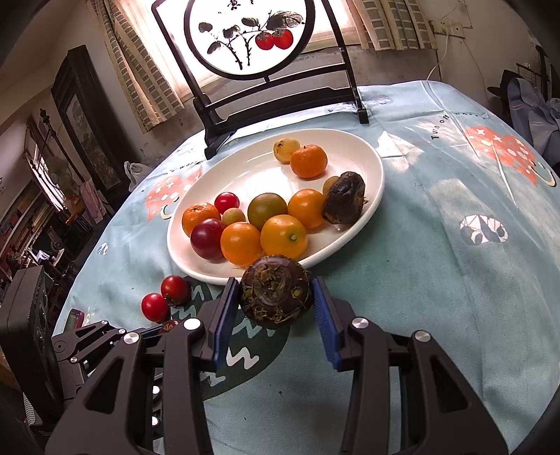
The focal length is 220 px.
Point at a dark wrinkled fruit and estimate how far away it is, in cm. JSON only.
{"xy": [275, 285], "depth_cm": 11.1}
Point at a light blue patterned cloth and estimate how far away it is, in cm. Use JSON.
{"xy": [457, 251], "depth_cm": 12.1}
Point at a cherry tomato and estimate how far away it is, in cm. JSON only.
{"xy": [154, 305], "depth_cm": 18.4}
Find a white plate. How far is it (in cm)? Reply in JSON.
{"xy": [249, 173], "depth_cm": 31.7}
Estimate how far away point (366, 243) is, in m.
0.172
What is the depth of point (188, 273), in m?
0.171
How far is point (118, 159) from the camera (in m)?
1.197
